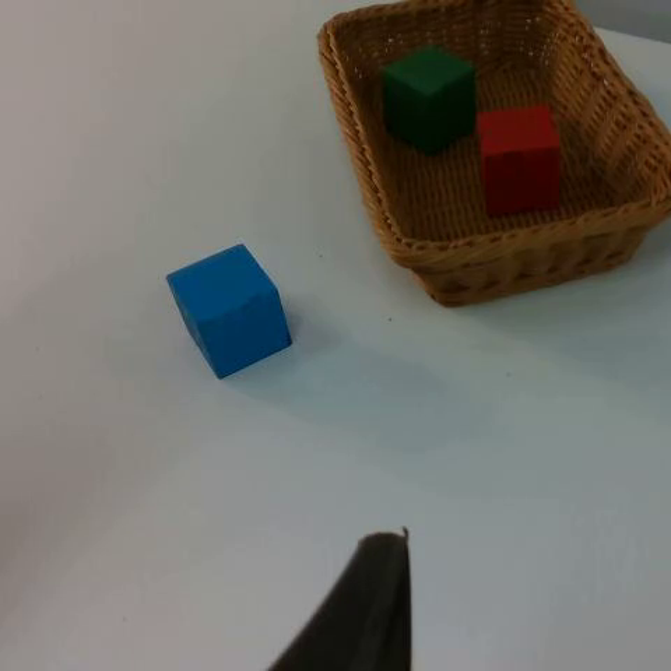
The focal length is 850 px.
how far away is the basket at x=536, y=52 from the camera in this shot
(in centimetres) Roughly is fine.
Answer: 68
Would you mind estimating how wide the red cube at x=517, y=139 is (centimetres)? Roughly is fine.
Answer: 5
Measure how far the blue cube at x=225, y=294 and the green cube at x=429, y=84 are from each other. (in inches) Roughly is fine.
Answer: 9
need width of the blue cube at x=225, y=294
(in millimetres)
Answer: 53
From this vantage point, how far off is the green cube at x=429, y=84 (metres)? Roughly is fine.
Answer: 0.59
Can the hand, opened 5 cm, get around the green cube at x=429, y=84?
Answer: no
